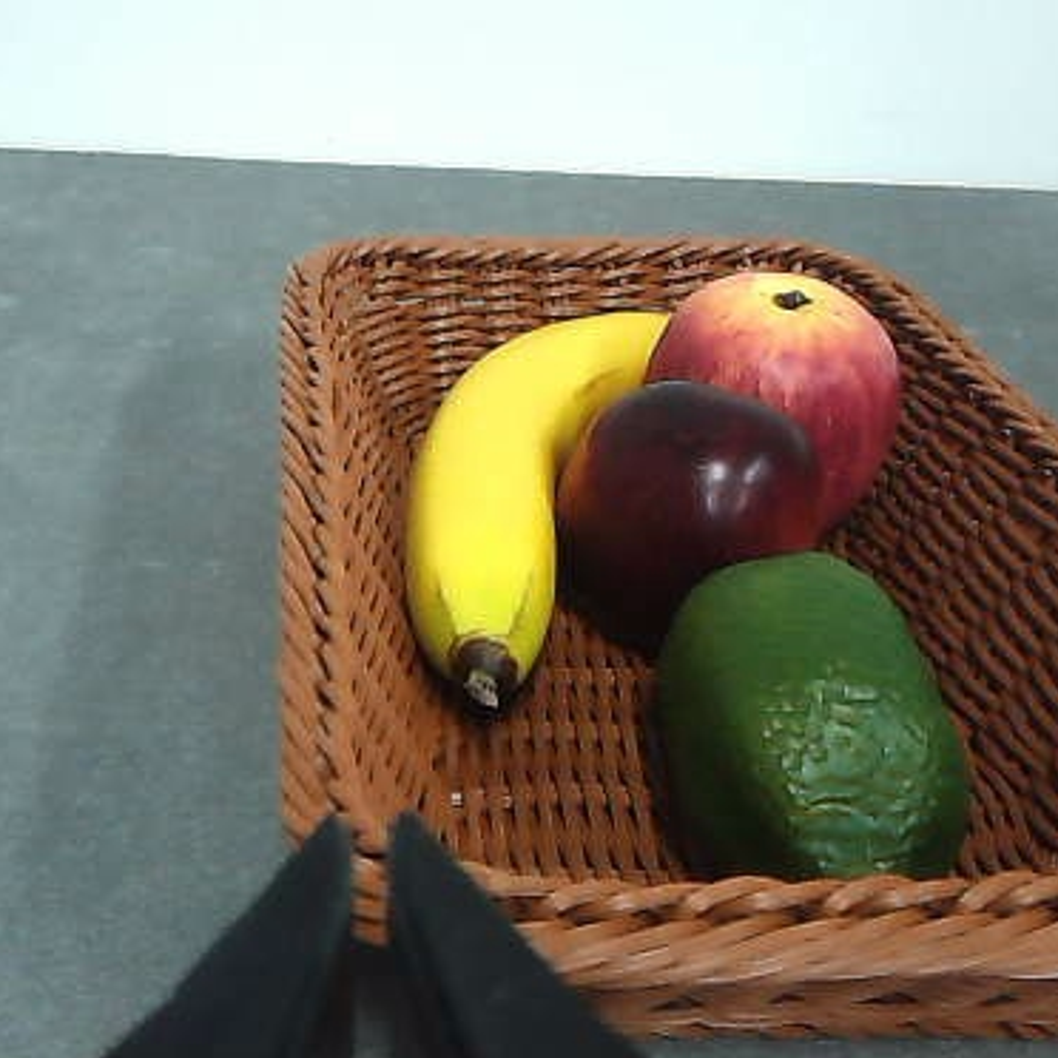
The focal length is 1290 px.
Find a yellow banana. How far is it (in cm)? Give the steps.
Pixel: (499, 482)
Opposite edges: (415, 452), (556, 506)
Size in pixels = √((556 − 415)² + (506 − 452)²) = 151 px
Physical size ≈ 4.0 cm
Depth = focal length × physical size / size in pixels = 1290 × 4.0 / 151 = 34.2 cm
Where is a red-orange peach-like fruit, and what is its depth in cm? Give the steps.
Pixel: (783, 348)
Opposite edges: (704, 290), (877, 467)
Size in pixels = √((877 − 704)² + (467 − 290)²) = 248 px
Physical size ≈ 6.7 cm
Depth = focal length × physical size / size in pixels = 1290 × 6.7 / 248 = 34.9 cm
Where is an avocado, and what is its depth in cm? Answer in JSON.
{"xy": [814, 718], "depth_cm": 23.5}
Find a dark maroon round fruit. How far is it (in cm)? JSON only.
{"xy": [692, 487], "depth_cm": 29.7}
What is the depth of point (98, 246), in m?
0.591
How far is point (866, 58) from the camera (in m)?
0.678
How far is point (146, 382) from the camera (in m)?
0.473
